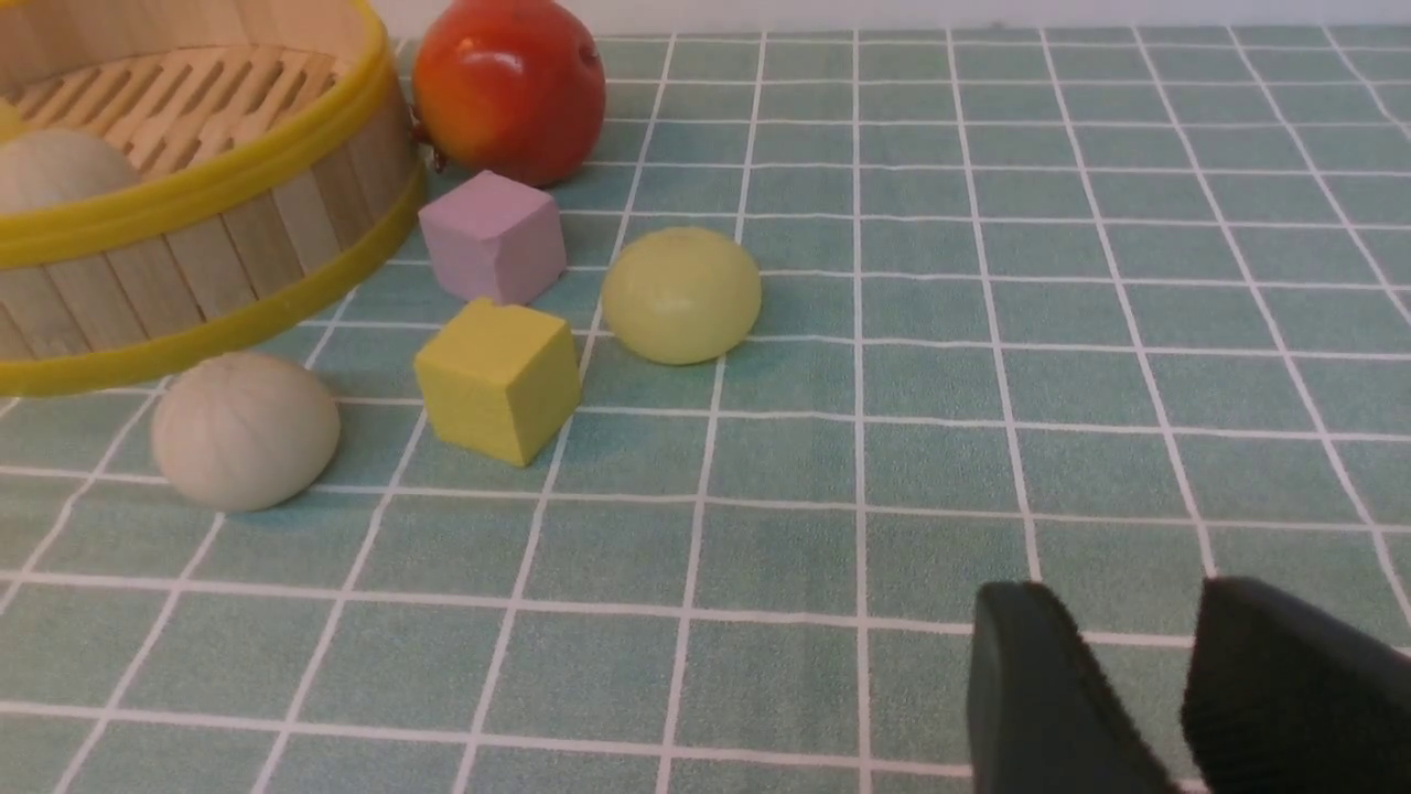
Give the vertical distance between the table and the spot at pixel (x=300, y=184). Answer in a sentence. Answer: Its height is 0.047m.
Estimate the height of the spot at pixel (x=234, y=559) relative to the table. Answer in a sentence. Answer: Its height is 0.000m.
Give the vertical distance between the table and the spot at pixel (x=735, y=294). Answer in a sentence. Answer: Its height is 0.026m.
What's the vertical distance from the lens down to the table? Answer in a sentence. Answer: It's 0.231m up.
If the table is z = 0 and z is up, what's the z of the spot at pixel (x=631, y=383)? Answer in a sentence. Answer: It's 0.000m up.
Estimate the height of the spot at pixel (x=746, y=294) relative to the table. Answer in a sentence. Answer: Its height is 0.023m.
